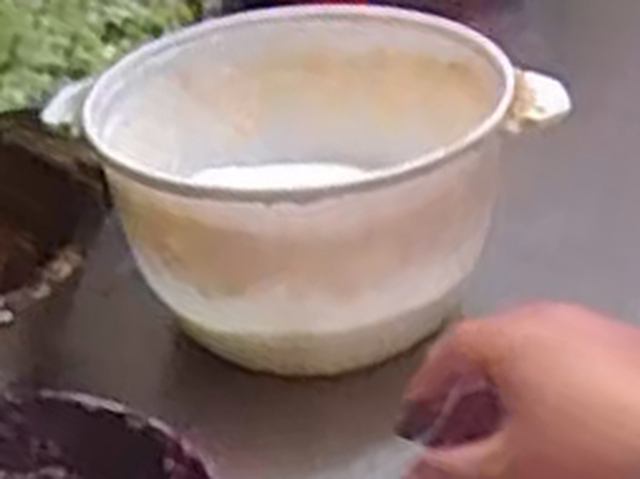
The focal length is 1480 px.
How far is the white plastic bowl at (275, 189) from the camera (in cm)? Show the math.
Endpoints: (45, 110), (571, 110)
Physical size ~ 23.9 cm
Size in pixels = 571 - 45 = 526 px
Distance from the camera = focal length * physical size / size in pixels = 1480 * 23.9 / 526 = 67.2 cm
